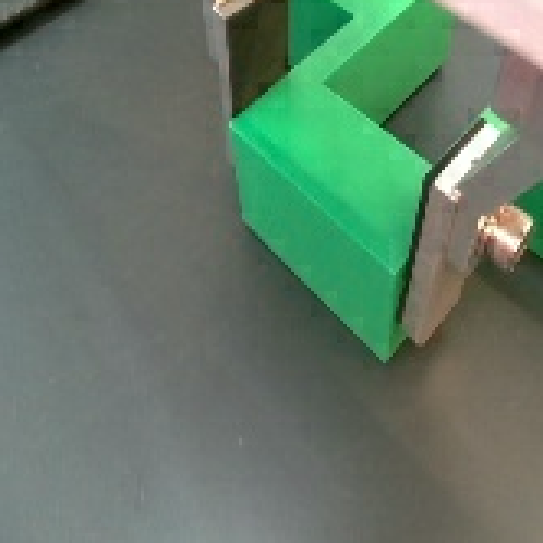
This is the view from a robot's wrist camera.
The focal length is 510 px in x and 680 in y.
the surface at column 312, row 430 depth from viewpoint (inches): 5.2
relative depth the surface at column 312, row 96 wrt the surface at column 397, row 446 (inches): 1.4
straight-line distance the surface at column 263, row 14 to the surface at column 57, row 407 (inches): 4.1
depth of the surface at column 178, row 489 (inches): 5.0
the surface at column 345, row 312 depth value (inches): 5.7
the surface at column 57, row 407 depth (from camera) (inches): 5.6
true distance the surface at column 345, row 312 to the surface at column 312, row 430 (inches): 1.1
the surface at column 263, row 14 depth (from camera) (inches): 6.1
